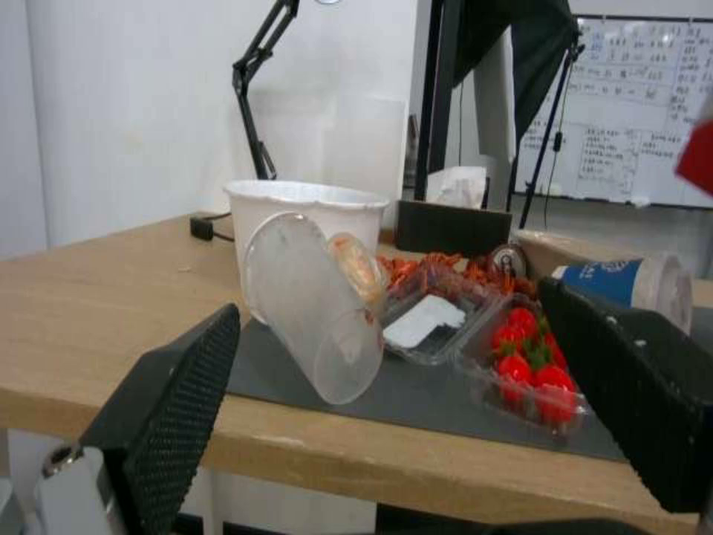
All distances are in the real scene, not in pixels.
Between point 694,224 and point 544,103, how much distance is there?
143.0 cm

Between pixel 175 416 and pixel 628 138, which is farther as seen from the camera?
pixel 628 138

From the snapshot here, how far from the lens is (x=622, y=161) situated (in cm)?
236.0

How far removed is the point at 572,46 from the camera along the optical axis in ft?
4.36

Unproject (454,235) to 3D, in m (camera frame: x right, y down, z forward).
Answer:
(0.197, -0.057, 0.719)

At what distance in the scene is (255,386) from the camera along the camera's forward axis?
0.26 m

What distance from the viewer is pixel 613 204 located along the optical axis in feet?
7.95

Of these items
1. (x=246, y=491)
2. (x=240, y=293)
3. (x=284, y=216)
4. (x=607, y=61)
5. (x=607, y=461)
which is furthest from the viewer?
(x=607, y=61)

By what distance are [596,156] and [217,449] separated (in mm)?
2807

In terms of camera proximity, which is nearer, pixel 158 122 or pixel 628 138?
pixel 158 122

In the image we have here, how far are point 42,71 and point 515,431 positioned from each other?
114.2 centimetres

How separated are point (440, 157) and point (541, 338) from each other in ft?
2.20

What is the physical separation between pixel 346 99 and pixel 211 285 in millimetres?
468

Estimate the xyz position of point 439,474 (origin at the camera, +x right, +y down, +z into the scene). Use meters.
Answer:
(0.048, 0.087, 0.208)

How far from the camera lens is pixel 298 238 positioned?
30.3 centimetres

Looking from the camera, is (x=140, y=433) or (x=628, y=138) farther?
(x=628, y=138)

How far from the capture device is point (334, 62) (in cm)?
78.5

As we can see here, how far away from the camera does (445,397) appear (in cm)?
27.5

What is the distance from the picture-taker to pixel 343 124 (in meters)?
0.77

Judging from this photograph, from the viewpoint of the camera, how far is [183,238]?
63.4cm

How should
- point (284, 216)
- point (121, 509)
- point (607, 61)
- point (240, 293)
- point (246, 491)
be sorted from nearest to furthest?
1. point (121, 509)
2. point (284, 216)
3. point (240, 293)
4. point (246, 491)
5. point (607, 61)

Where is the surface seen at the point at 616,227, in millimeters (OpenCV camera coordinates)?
(1988, -269, 2721)

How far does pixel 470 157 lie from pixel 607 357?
8.697 feet
